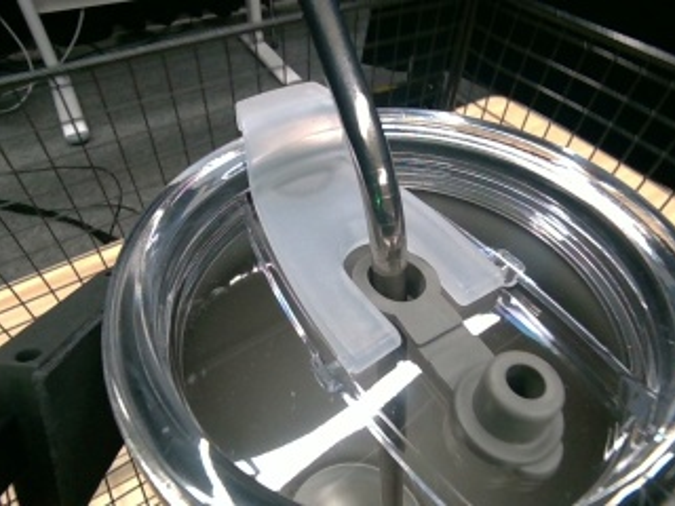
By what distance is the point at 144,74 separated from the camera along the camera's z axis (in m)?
1.674

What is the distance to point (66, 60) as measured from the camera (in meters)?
1.687

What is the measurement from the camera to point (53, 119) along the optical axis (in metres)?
1.468

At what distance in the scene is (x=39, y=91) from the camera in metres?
1.565

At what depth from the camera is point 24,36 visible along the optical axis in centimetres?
156.1

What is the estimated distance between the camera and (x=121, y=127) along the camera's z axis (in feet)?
4.753

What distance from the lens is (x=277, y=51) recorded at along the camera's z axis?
1.762 metres
